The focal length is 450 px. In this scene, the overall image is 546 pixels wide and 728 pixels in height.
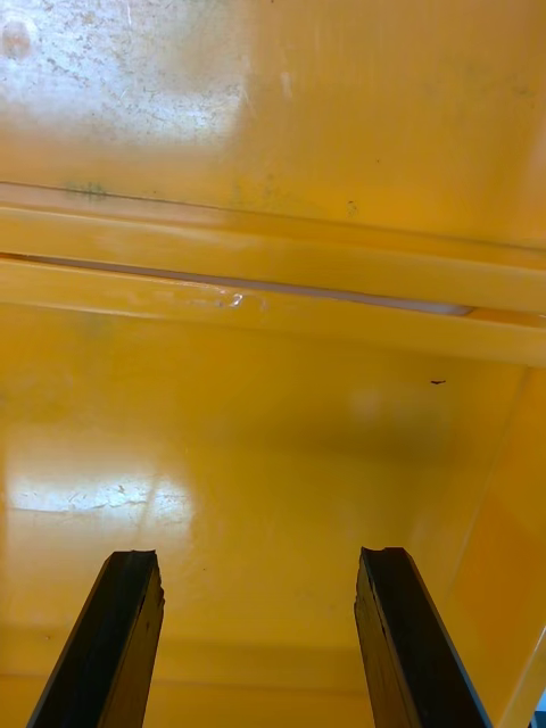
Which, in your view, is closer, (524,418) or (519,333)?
(519,333)

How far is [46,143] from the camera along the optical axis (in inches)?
7.52

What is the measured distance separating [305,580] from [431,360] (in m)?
0.16

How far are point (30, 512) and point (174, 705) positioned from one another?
0.17 metres

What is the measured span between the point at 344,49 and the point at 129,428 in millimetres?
203

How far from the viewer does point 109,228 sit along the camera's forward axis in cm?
14.2

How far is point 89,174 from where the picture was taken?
0.20 meters

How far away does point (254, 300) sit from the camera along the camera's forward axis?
5.94 inches

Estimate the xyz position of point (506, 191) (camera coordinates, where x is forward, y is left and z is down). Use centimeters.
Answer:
(20.4, -11.2, -7.4)

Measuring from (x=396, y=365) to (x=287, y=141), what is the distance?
0.12 m

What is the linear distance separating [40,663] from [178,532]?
14.2 centimetres

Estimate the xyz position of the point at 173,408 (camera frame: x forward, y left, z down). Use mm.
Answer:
(234, 46, 29)

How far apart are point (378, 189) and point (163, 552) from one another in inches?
9.09

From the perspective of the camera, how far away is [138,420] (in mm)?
235

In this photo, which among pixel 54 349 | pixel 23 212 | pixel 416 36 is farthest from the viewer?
pixel 54 349

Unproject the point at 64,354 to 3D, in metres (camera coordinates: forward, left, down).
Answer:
(0.222, 0.098, 0.001)

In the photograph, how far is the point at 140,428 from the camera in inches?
9.31

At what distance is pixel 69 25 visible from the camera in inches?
6.97

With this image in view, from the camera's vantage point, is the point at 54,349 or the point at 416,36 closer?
the point at 416,36

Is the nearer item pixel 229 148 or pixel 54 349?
pixel 229 148

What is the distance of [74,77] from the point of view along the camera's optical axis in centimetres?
18.3

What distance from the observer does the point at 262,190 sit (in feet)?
0.66

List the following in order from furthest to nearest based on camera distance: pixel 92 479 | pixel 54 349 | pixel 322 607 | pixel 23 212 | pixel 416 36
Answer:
pixel 322 607, pixel 92 479, pixel 54 349, pixel 416 36, pixel 23 212
